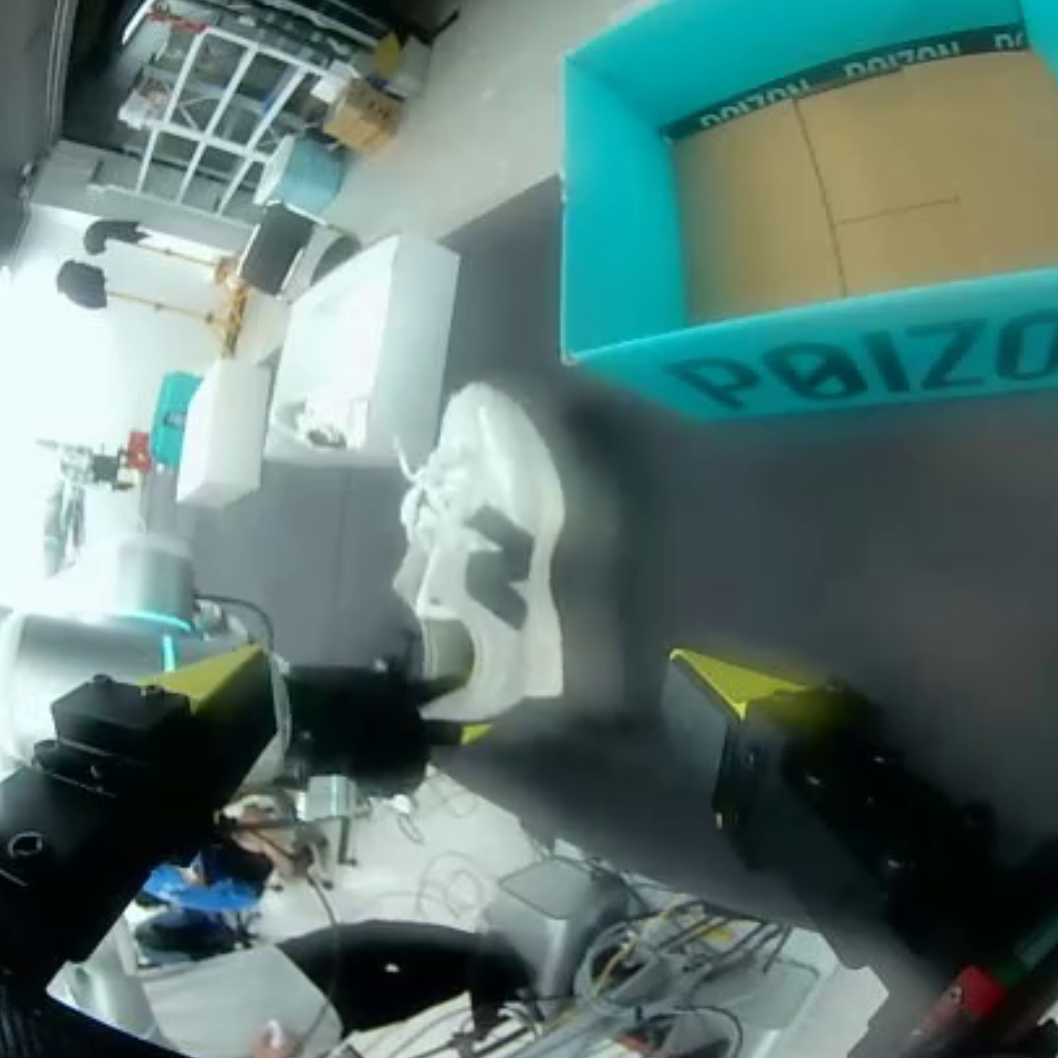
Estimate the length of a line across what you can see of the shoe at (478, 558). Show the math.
Real size ~ 28.3 cm
Edge pixels: (476, 721), (482, 384)
Size in pixels = sqrt((482 - 476)**2 + (721 - 384)**2) = 337 px
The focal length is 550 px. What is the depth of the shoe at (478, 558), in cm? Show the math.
Depth = focal length * real size / size in pixels = 550 * 28.3 / 337 = 46.2 cm
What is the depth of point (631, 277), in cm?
37.2
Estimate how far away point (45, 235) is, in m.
3.449
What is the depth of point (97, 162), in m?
3.664
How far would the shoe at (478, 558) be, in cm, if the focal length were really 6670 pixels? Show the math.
Depth = focal length * real size / size in pixels = 6670 * 28.3 / 337 = 560.1 cm
